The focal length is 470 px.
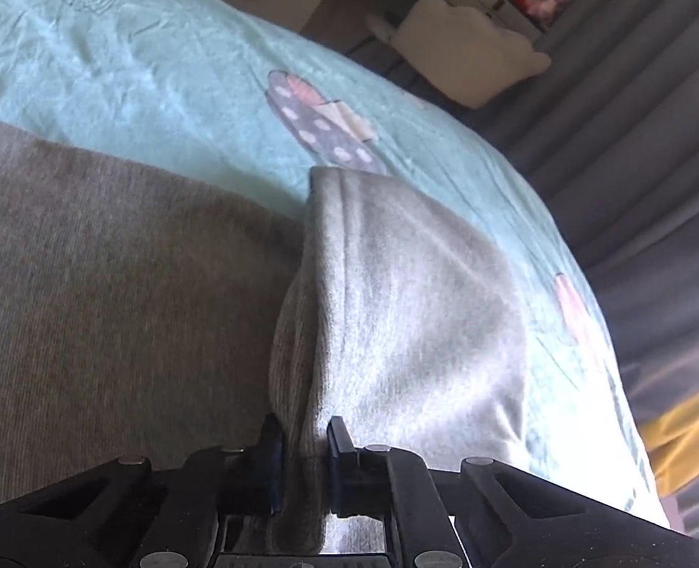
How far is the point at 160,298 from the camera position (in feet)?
0.613

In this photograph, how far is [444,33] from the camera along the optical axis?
1171 millimetres

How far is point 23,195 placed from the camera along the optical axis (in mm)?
164

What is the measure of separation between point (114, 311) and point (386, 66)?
4.877 feet

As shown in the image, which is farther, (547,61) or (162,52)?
(547,61)

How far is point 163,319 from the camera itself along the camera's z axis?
184 mm

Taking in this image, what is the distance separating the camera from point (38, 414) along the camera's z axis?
0.132m

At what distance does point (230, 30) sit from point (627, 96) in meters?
1.299

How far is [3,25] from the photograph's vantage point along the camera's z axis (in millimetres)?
224

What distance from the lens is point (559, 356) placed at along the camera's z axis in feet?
1.397

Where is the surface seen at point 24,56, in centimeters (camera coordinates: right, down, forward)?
(-20.3, -15.3, 22.1)

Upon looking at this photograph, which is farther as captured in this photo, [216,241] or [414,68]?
[414,68]

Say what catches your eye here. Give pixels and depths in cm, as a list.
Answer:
- white chair (467, 54): 120.3 cm
- light blue bed sheet (125, 60): 28.5 cm

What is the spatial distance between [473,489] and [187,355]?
0.440 ft

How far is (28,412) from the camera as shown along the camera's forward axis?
130 millimetres

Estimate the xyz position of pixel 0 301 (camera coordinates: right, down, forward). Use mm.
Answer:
(-132, 4, 142)

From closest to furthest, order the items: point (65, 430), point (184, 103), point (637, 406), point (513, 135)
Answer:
point (65, 430) < point (184, 103) < point (637, 406) < point (513, 135)

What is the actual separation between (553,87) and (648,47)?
1.295 feet
